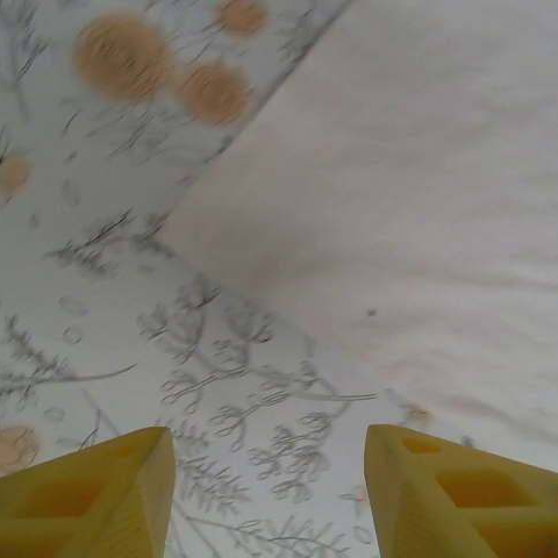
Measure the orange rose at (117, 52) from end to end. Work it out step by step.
True span ≈ 4.0 cm
Edges: (89, 24), (157, 91)
Span in the image = √((157 - 89)² + (91 - 24)²) = 95 px
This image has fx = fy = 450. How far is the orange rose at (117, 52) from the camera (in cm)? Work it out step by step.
Depth = focal length · true span / span in the image = 450 · 4.0 / 95 = 18.9 cm
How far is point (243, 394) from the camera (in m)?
0.183
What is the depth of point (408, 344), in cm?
19.5
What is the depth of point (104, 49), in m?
0.187
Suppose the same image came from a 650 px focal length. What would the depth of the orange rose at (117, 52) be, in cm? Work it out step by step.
Depth = focal length · true span / span in the image = 650 · 4.0 / 95 = 27.4 cm
